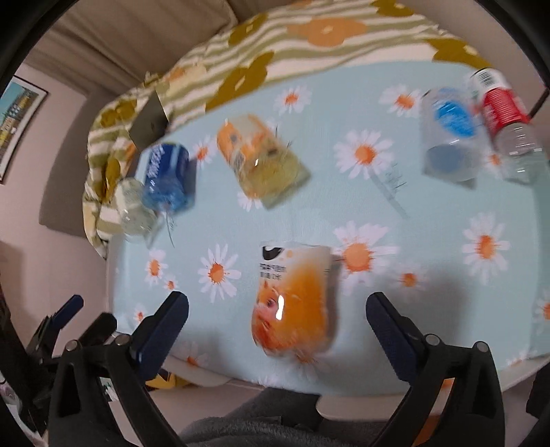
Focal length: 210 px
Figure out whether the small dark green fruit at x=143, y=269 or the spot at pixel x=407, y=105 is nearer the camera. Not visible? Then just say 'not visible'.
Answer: not visible
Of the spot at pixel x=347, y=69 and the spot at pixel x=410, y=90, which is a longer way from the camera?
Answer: spot at pixel x=347, y=69
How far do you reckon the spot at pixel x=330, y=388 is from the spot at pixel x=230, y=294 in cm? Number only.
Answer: 14.6
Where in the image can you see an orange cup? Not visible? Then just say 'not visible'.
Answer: x=296, y=303
